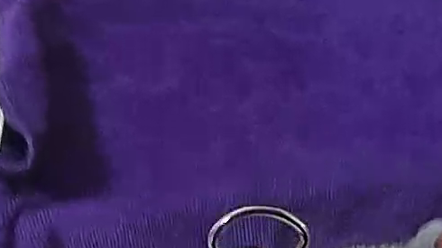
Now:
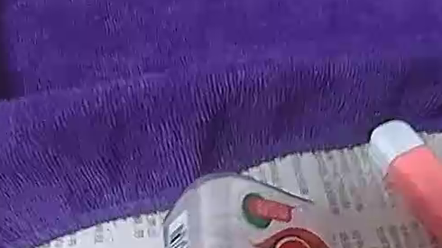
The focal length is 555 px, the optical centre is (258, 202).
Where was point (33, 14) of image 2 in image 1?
[120, 100]
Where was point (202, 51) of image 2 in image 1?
[272, 149]
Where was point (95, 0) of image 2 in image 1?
[175, 90]
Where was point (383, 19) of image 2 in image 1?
[430, 120]
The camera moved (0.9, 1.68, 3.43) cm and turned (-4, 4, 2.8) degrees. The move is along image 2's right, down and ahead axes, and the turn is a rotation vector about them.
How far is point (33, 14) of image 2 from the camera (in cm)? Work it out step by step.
In image 1: (120, 100)
Lens distortion: too large to triangulate
Estimated depth ≈ 20.9 cm
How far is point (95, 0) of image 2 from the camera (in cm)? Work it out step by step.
In image 1: (175, 90)
Lens distortion: too large to triangulate
Estimated depth ≈ 21.5 cm
